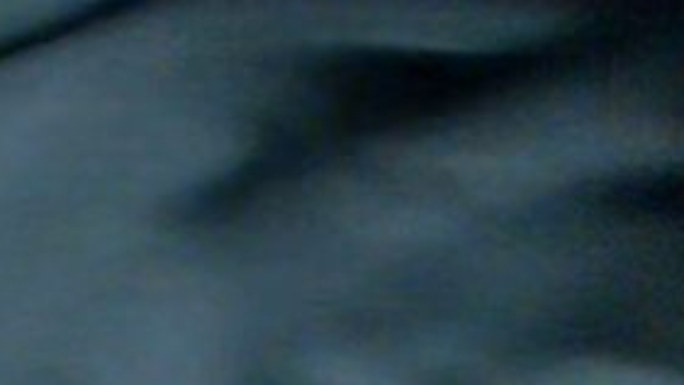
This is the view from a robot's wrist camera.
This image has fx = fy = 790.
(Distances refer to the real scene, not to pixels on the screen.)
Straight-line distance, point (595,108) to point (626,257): 30 mm.
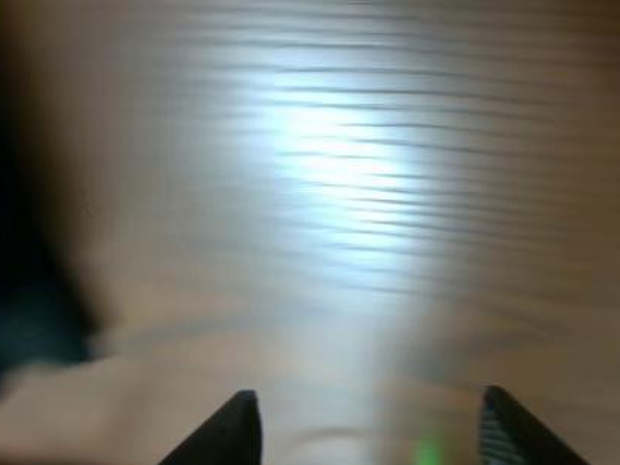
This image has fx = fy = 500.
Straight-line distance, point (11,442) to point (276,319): 262 mm.
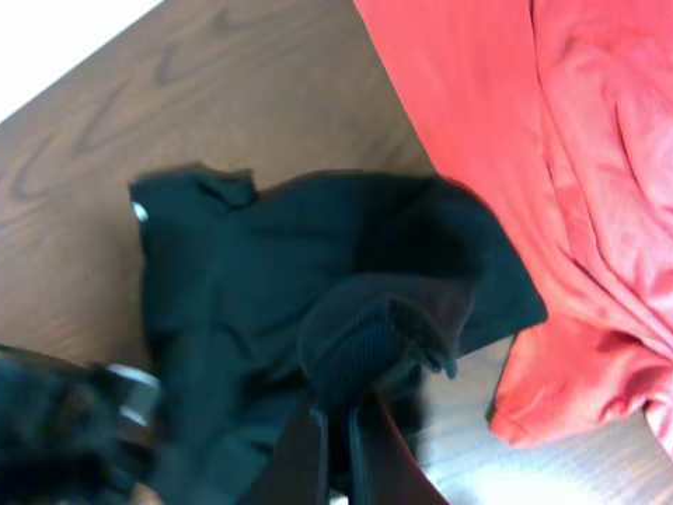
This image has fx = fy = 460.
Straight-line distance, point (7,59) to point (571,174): 614 mm.
